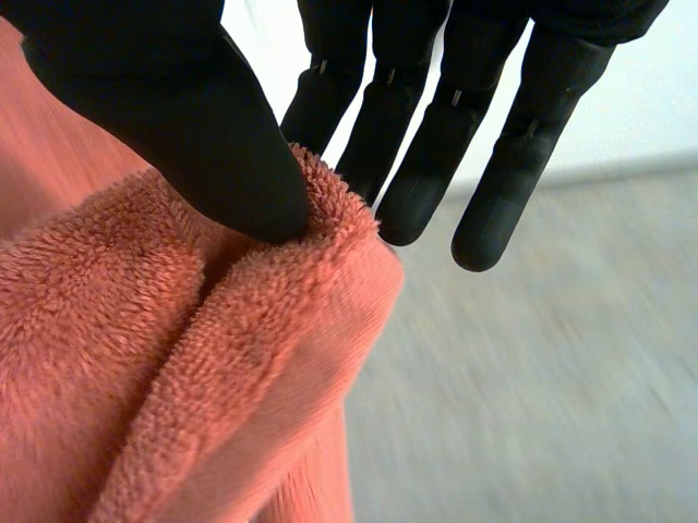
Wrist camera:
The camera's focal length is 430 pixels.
[request] distance camera pixel (437, 411)
[reply] 0.593 m
[request] Distance from pixel (684, 204) to pixel (437, 411)?
[reply] 0.534 m
[request] If you stretched a string from pixel (419, 287) straight to pixel (422, 440), how long would it be?
[reply] 0.241 m
